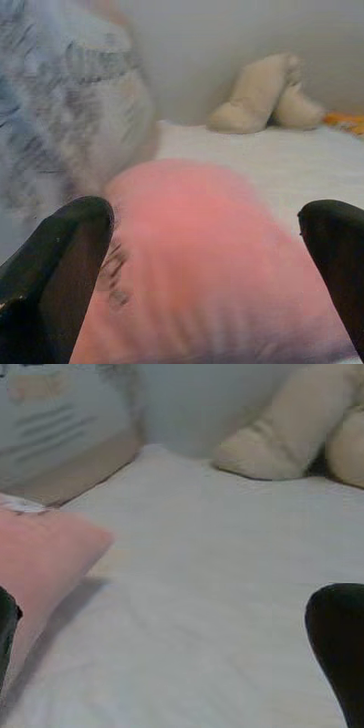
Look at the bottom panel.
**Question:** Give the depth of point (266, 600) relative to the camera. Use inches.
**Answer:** 23.8 in

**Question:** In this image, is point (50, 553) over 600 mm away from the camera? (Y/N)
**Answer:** N

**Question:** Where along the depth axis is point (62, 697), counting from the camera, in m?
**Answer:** 0.384 m

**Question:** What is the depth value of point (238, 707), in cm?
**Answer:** 41.3 cm

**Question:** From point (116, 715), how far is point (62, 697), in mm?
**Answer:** 51 mm

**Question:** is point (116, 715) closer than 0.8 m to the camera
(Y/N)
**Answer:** Y

